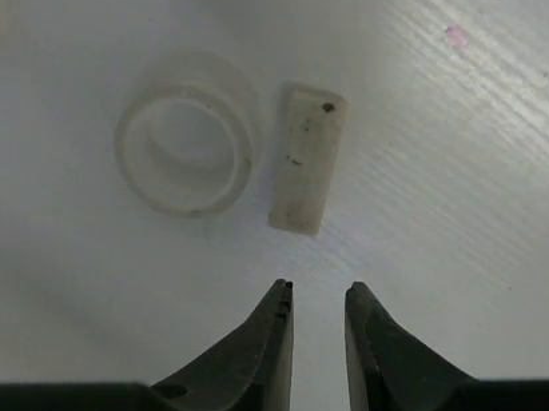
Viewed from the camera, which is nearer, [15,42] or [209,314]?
[15,42]

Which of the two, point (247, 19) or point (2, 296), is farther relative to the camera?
point (2, 296)

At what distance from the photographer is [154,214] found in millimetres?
222

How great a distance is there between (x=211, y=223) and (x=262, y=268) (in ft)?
0.094

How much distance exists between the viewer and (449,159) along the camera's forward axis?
0.640 ft

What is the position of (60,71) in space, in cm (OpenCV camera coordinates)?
(-8.0, -5.0, 20.5)

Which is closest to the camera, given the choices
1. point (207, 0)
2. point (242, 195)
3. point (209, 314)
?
point (207, 0)

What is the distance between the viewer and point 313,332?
0.232 metres

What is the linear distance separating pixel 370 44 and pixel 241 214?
0.273ft

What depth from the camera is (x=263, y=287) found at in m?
0.227

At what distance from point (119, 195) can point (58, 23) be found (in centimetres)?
6.8

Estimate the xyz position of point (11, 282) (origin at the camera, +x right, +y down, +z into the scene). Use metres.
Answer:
(-0.117, 0.034, 0.244)

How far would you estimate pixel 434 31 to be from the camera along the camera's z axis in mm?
179

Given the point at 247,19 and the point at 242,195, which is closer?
the point at 247,19

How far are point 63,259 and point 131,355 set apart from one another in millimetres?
55

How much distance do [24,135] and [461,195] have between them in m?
0.174

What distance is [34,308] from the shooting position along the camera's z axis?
0.248 m

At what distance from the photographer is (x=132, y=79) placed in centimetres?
20.2

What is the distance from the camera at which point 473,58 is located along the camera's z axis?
0.181 metres

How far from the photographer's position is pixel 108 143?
0.699 feet

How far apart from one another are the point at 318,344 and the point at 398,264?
5.3cm

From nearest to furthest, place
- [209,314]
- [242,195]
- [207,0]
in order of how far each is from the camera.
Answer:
[207,0], [242,195], [209,314]

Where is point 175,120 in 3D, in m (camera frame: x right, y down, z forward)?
(-0.037, -0.032, 0.204)
